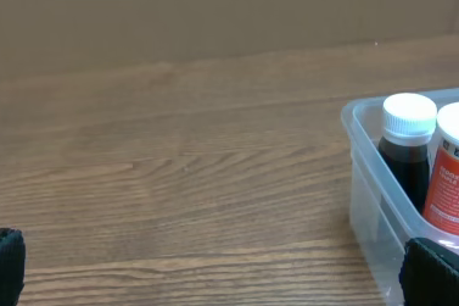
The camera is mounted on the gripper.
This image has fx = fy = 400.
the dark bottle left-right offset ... Right: 11.5 cm.
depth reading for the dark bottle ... 22.9 cm.
